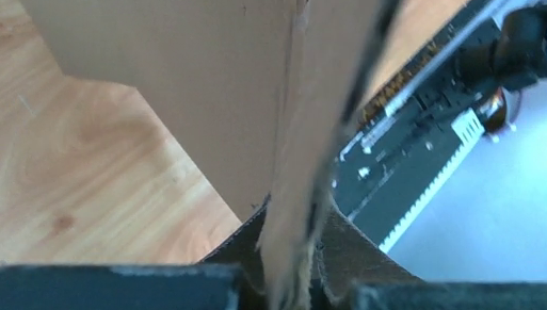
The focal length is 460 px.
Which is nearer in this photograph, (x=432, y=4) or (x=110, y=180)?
(x=110, y=180)

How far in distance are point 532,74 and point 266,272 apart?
1.786 feet

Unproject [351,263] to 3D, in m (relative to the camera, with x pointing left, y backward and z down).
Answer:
(-0.013, -0.077, 0.018)

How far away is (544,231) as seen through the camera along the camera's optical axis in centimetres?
67.1

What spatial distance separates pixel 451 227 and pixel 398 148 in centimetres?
13.0

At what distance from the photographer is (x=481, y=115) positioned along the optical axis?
2.082 ft

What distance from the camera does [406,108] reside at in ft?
1.91

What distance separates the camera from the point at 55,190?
16.20 inches

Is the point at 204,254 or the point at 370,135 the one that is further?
the point at 370,135

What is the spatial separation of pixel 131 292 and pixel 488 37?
710 millimetres

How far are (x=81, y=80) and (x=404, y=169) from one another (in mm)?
376

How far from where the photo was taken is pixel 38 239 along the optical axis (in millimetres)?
405

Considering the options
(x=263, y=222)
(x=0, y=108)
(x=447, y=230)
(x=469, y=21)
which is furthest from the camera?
(x=469, y=21)

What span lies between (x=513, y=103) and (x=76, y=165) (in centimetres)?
58.9

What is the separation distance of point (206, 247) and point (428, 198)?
0.950 feet

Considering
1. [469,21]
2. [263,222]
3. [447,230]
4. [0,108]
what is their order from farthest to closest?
1. [469,21]
2. [447,230]
3. [0,108]
4. [263,222]

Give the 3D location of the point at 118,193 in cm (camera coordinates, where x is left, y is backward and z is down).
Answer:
(14.0, -43.2, 3.4)

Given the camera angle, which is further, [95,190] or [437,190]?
[437,190]

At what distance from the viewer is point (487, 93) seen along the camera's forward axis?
2.073ft

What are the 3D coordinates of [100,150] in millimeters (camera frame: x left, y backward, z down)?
(155, -427, -5)

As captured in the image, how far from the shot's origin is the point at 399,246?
0.56 m

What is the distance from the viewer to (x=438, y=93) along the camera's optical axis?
0.60 m

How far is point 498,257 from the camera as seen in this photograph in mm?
626
